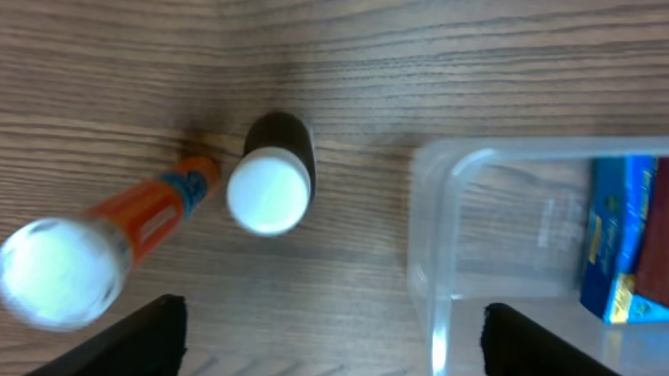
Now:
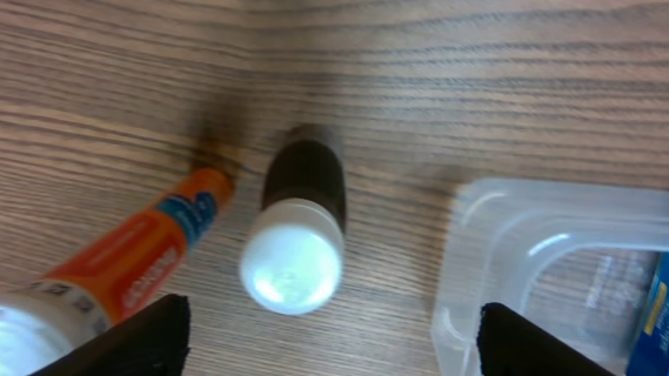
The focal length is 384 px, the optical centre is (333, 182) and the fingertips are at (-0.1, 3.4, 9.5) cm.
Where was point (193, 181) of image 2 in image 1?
[184, 164]
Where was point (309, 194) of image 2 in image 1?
[281, 144]
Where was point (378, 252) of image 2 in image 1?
[353, 217]
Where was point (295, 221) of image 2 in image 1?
[269, 157]
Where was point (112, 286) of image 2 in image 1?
[129, 222]
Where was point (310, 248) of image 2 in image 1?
[283, 177]
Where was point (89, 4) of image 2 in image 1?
[83, 22]
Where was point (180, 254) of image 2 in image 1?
[179, 213]
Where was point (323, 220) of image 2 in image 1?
[293, 160]
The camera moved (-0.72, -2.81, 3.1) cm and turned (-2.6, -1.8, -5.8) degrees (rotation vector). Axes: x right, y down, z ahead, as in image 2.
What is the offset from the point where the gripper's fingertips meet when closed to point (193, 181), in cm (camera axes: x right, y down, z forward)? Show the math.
In image 1: (184, 164)
Lens distortion: small
With the camera's turn undone = (184, 164) rotated by (2.6, 1.8, 5.8) degrees = (201, 133)
Shift in y = 133 - 181 = -48 px
Pixels from centre = 133 - 182 = -49 px
Depth = (focal length * move down - pixels from centre * move ahead) / shift = (384 * (-2.81) - (-49) * 3.1) / (-48) = (-1079.04 - (-151.9)) / (-48) = -927.14 / (-48) = 19.3 cm
Right of the camera = (x - centre x) * depth / focal length = (193 - 333) * 19.3 / 384 = -7.0 cm
Down from the camera = (y - centre y) * depth / focal length = (181 - 182) * 19.3 / 384 = -0.1 cm
From the fingertips = (right, down, depth) - fingertips = (-7.0, -0.1, 19.3) - (-0.1, 3.4, 9.5) = (-6.9, -3.5, 9.8) cm
Would the fingertips close on that exact spot? no
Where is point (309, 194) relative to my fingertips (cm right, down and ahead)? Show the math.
In image 1: (281, 144)
Lens distortion: small
With the camera's turn undone = (281, 144) rotated by (2.6, 1.8, 5.8) degrees = (298, 122)
Shift in y = 122 - 194 = -72 px
Pixels from centre = 122 - 182 = -60 px
Depth = (focal length * move down - pixels from centre * move ahead) / shift = (384 * (-2.81) - (-60) * 3.1) / (-72) = (-1079.04 - (-186)) / (-72) = -893.04 / (-72) = 12.4 cm
Right of the camera = (x - centre x) * depth / focal length = (309 - 333) * 12.4 / 384 = -0.8 cm
Down from the camera = (y - centre y) * depth / focal length = (194 - 182) * 12.4 / 384 = 0.4 cm
From the fingertips = (right, down, depth) - fingertips = (-0.8, 0.4, 12.4) - (-0.1, 3.4, 9.5) = (-0.7, -3.0, 2.9) cm
Would the fingertips close on that exact spot? no
